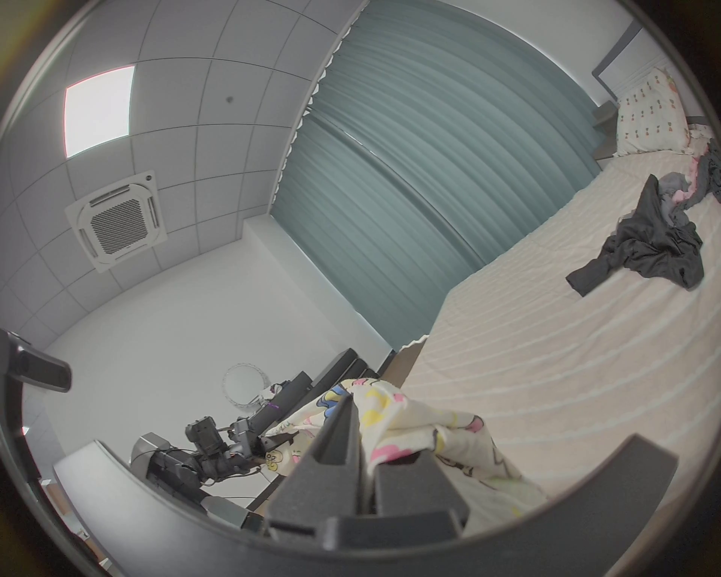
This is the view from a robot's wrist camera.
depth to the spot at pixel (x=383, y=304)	2.42 m.
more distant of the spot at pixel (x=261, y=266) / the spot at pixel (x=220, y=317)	The spot at pixel (x=261, y=266).
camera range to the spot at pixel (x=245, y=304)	2.33 m.
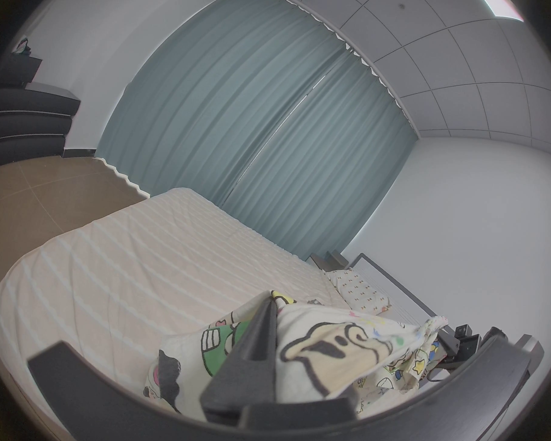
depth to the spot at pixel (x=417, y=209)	1.41 m.
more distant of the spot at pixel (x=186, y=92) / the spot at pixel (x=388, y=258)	The spot at pixel (x=388, y=258).
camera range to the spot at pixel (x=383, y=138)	1.66 m.
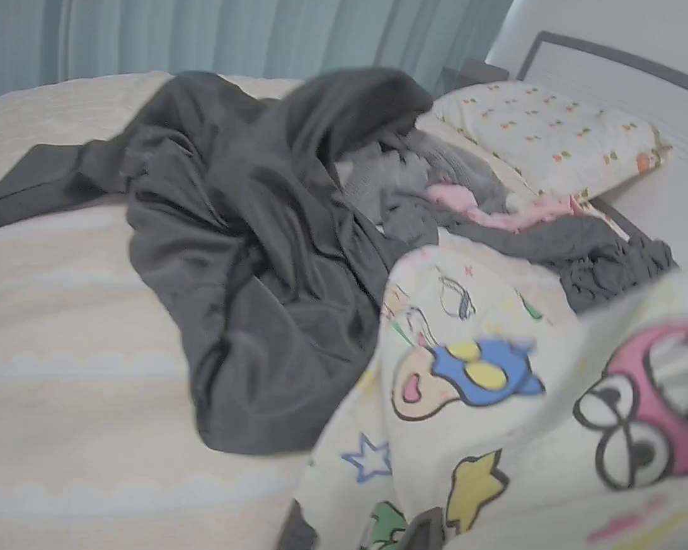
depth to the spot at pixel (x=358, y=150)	0.31 m.
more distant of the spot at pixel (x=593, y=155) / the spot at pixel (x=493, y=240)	The spot at pixel (x=593, y=155).
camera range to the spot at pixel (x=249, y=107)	0.24 m.
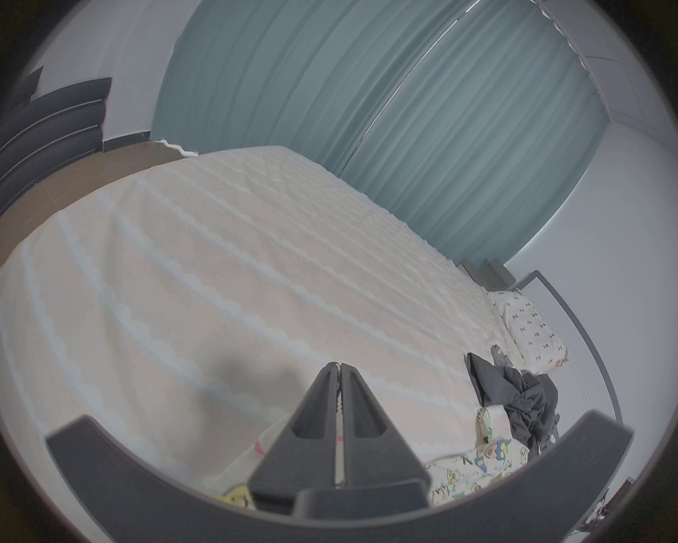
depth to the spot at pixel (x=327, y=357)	0.20 m.
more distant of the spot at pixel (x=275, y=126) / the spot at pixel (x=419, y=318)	The spot at pixel (x=275, y=126).
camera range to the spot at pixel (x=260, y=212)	0.32 m.
